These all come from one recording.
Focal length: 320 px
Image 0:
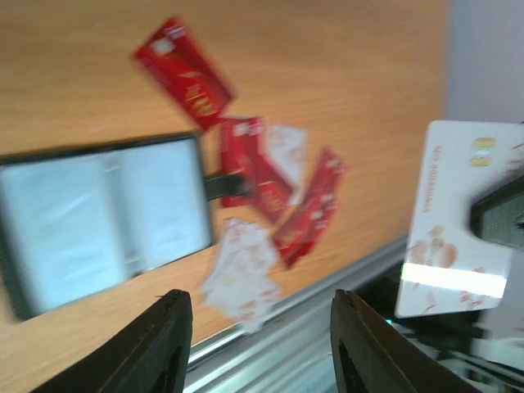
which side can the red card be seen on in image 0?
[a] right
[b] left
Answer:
[b] left
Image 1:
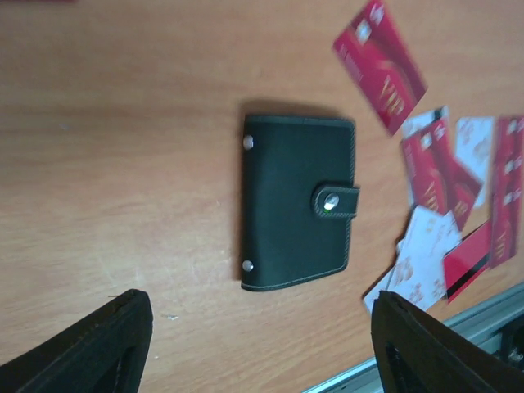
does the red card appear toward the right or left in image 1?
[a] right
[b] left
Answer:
[a] right
